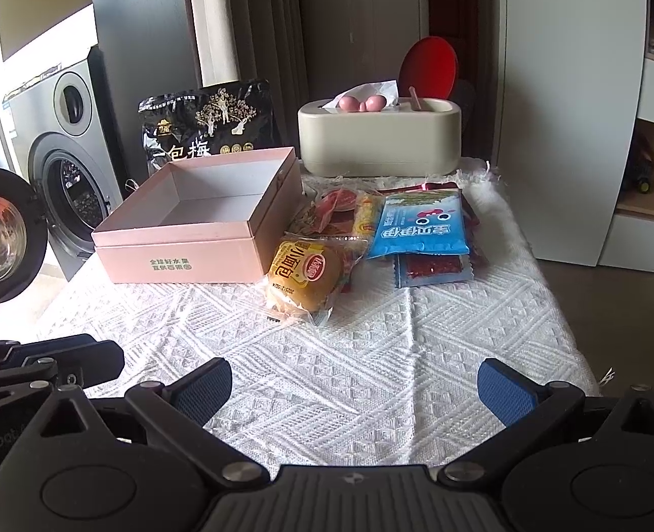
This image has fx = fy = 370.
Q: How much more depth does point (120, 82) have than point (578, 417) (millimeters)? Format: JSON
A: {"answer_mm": 675}
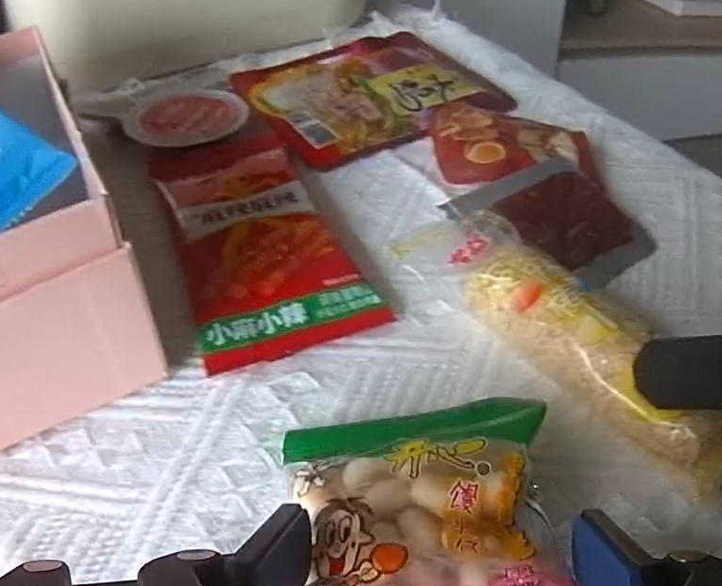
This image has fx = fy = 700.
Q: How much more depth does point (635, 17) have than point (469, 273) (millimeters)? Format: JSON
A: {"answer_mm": 1131}
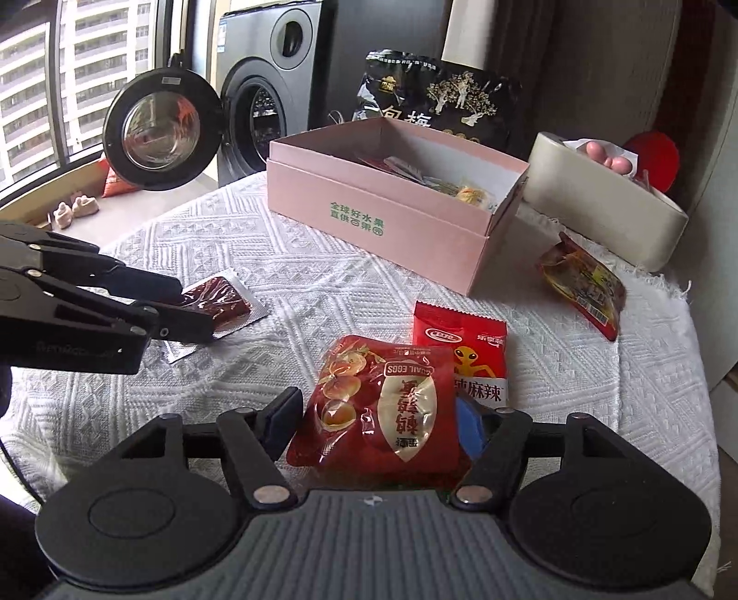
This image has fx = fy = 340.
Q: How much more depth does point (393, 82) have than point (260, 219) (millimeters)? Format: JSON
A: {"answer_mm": 133}
